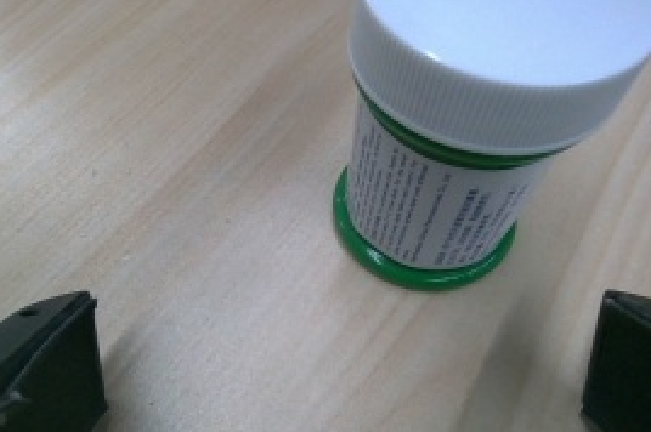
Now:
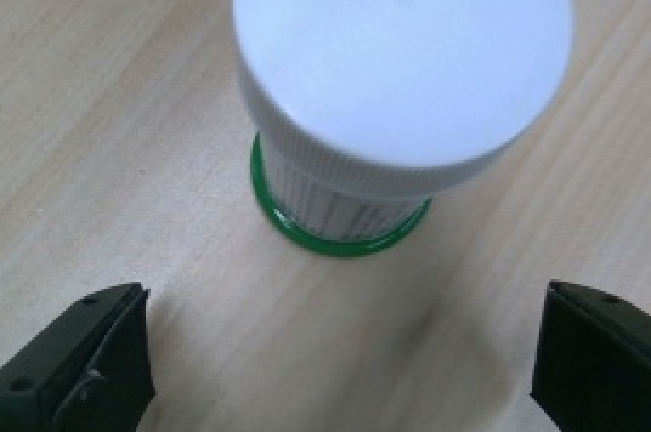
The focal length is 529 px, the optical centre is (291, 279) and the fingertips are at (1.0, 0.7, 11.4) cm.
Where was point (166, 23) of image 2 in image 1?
[252, 101]
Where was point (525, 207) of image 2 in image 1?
[610, 241]
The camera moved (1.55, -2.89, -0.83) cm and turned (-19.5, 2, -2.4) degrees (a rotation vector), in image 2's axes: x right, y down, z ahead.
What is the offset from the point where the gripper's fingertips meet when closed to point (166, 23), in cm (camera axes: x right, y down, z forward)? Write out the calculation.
In image 1: (252, 101)
Lens distortion: small
Without the rotation = (252, 101) rotated by (19.5, -2, 2.4) degrees = (237, -139)
Shift in y = -139 - 23 = -162 px
Pixels from centre = -139 - 279 = -418 px
Depth = (focal length * move down - pixels from centre * move ahead) / shift = (529 * (-2.89) - (-418) * (-0.83)) / (-162) = (-1528.81 - 346.94) / (-162) = -1875.75 / (-162) = 11.6 cm
Right of the camera = (x - centre x) * depth / focal length = (166 - 291) * 11.6 / 529 = -2.7 cm
Down from the camera = (y - centre y) * depth / focal length = (23 - 279) * 11.6 / 529 = -5.6 cm
From the fingertips = (right, down, depth) - fingertips = (-2.7, -5.6, 11.6) - (1.0, 0.7, 11.4) = (-3.7, -6.3, 0.2) cm
Would the fingertips close on that exact spot? no
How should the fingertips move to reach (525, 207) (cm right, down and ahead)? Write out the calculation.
In image 1: (610, 241)
Lens distortion: small
Without the rotation = (610, 241) rotated by (19.5, -2, 2.4) degrees = (615, 65)
Shift in y = 65 - 207 = -142 px
Pixels from centre = 65 - 279 = -214 px
Depth = (focal length * move down - pixels from centre * move ahead) / shift = (529 * (-2.89) - (-214) * (-0.83)) / (-142) = (-1528.81 - 177.62) / (-142) = -1706.43 / (-142) = 12.0 cm
Right of the camera = (x - centre x) * depth / focal length = (525 - 291) * 12.0 / 529 = 5.3 cm
Down from the camera = (y - centre y) * depth / focal length = (207 - 279) * 12.0 / 529 = -1.6 cm
From the fingertips = (right, down, depth) - fingertips = (5.3, -1.6, 12.0) - (1.0, 0.7, 11.4) = (4.3, -2.3, 0.6) cm
Would the fingertips close on that exact spot? no
